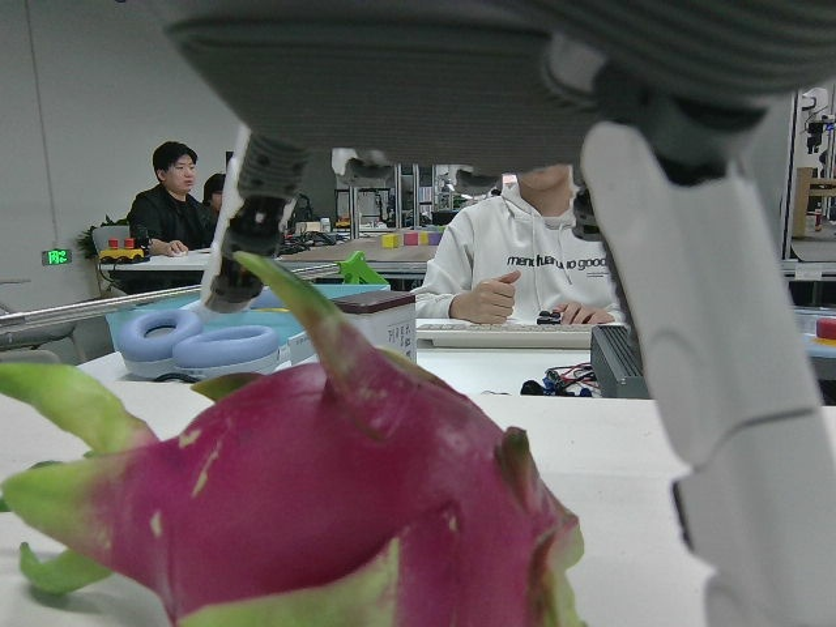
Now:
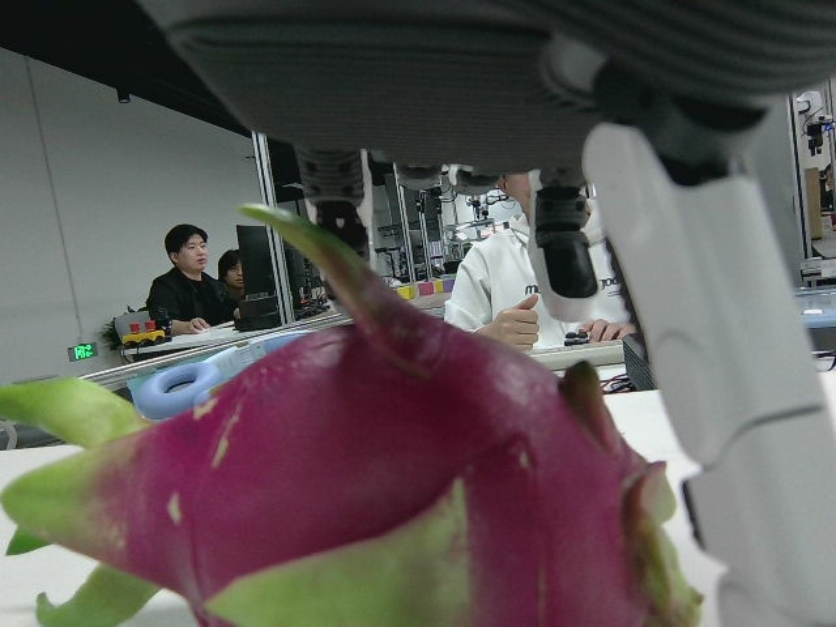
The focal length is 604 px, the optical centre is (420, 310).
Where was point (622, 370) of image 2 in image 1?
[587, 357]
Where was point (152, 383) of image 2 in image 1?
[132, 324]
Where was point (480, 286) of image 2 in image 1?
[463, 251]
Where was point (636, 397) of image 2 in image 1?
[591, 404]
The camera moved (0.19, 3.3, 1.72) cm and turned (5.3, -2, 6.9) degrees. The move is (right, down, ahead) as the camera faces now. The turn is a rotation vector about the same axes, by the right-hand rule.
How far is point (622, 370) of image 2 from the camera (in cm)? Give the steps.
In image 1: (587, 357)
Lens distortion: small
With the camera's turn undone = (587, 357) rotated by (-5.3, 2, -6.9) degrees = (620, 392)
Disparity in y = 392 - 370 = 22 px
Pixels from centre = 392 - 310 = 82 px
Depth = (focal length * move down - pixels from centre * move ahead) / disparity = (604 * 3.3 - 82 * 1.72) / 22 = (1993.2 - 141.04) / 22 = 1852.16 / 22 = 84.2 cm
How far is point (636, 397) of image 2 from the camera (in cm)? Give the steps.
In image 1: (591, 404)
Lens distortion: small
With the camera's turn undone = (591, 404) rotated by (-5.3, 2, -6.9) degrees = (631, 440)
Disparity in y = 440 - 397 = 43 px
Pixels from centre = 440 - 310 = 130 px
Depth = (focal length * move down - pixels from centre * move ahead) / disparity = (604 * 3.3 - 130 * 1.72) / 43 = (1993.2 - 223.6) / 43 = 1769.6 / 43 = 41.2 cm
